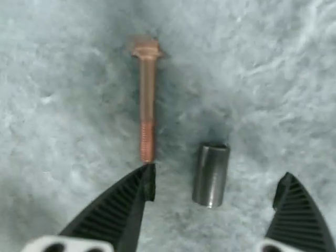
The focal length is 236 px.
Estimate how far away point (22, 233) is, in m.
0.177
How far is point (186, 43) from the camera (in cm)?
13.6
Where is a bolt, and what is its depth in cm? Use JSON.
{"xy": [146, 105], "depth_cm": 13.7}
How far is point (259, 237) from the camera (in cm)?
13.7
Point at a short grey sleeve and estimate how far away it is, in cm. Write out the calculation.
Pixel: (211, 175)
Endpoints: (205, 206), (215, 144)
Span in pixels = sqrt((215 - 205)^2 + (206 - 144)^2) = 63 px
Physical span: about 3.4 cm
Distance from the camera = focal length * physical span / span in pixels = 236 * 3.4 / 63 = 12.7 cm
